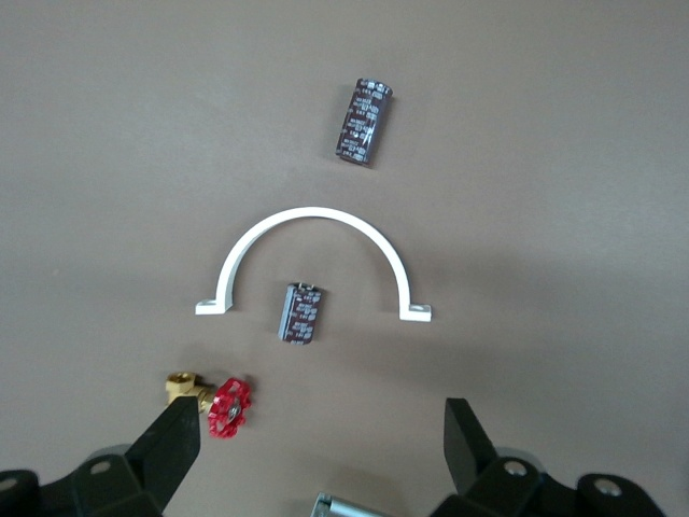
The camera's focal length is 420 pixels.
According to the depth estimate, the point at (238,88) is 0.35 meters from the camera.
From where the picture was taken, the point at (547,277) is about 0.36 meters away.
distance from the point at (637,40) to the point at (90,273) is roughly 0.50 meters
